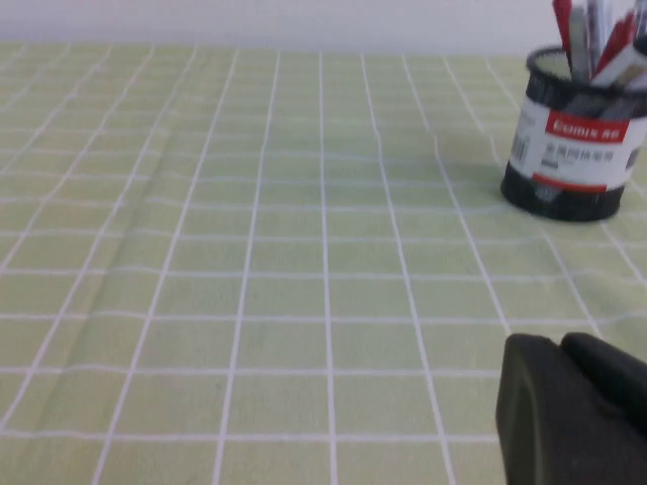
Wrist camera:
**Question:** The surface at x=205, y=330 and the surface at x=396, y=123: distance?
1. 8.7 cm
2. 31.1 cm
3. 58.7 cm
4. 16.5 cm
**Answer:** 2. 31.1 cm

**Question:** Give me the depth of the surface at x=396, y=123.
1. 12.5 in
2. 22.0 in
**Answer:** 2. 22.0 in

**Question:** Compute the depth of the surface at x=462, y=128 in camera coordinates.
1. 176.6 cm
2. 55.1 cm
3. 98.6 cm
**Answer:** 2. 55.1 cm

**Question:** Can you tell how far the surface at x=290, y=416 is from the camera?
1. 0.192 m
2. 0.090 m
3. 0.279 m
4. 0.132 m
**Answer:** 3. 0.279 m

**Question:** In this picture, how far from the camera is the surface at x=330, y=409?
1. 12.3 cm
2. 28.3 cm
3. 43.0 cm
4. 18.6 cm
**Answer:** 2. 28.3 cm

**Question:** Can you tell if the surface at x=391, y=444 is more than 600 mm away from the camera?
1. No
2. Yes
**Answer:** 1. No

